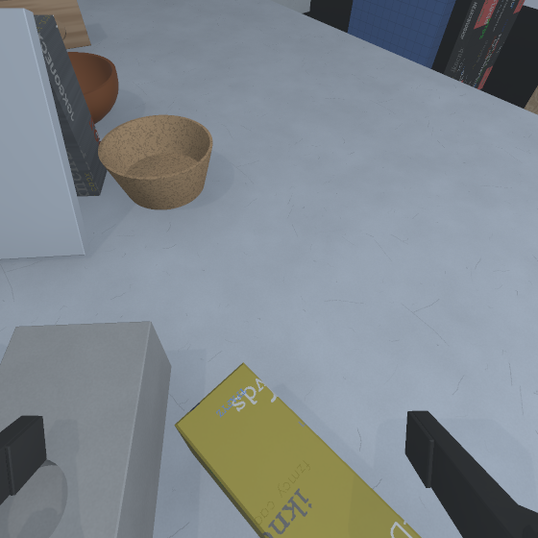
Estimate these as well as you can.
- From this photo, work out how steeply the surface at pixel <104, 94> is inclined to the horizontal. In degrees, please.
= 84
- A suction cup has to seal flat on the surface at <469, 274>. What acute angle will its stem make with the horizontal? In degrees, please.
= 90
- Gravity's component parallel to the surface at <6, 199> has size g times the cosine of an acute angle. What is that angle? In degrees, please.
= 28
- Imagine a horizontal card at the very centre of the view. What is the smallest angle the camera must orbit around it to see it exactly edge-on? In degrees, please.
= 52
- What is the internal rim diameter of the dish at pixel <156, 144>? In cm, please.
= 7
